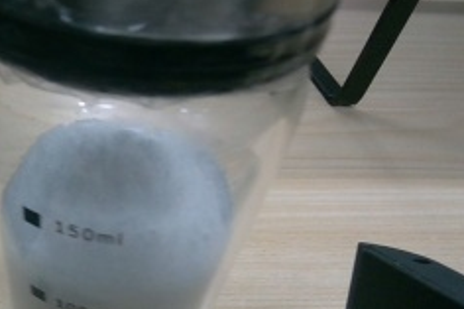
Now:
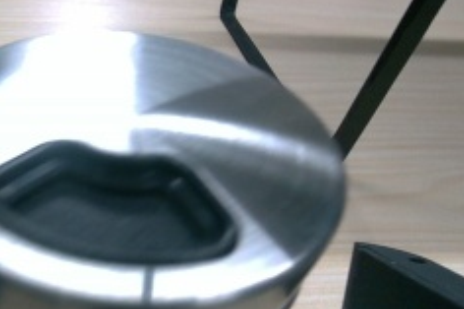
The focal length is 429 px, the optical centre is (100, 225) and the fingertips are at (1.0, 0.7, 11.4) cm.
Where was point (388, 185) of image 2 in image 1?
[409, 122]
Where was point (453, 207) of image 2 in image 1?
out of view
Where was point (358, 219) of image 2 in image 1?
[379, 149]
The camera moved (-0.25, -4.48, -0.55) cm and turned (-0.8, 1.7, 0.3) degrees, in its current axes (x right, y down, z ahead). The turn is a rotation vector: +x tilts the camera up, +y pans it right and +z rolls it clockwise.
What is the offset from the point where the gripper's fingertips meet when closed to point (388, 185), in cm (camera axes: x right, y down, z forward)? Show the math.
Same point in image 1: (409, 122)
Lens distortion: small
Without the rotation = (409, 122) rotated by (0.8, -1.7, -0.3) degrees = (391, 116)
Shift in y = 116 - 185 = -69 px
Pixels from centre = 116 - 225 = -109 px
Depth = (focal length × move down - pixels from centre × move ahead) / shift = (429 × (-4.48) - (-109) × (-0.55)) / (-69) = (-1921.92 - 59.95) / (-69) = -1981.87 / (-69) = 28.7 cm
Right of the camera ≈ 19.5 cm
Down from the camera ≈ -2.7 cm
From the fingertips = (right, down, depth) - fingertips = (19.5, -2.7, 28.7) - (1.0, 0.7, 11.4) = (18.5, -3.4, 17.3) cm
If I closed now, would that point be between the fingertips? no
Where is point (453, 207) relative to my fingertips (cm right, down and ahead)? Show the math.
Same point in image 1: out of view, so can't triangulate
Depth ≈ 27.2 cm
Right of the camera ≈ 22.7 cm
Down from the camera ≈ -1.1 cm
From the fingertips = (right, down, depth) - fingertips = (22.7, -1.1, 27.2) - (1.0, 0.7, 11.4) = (21.7, -1.8, 15.8) cm
If I closed now, would that point be between the fingertips? no
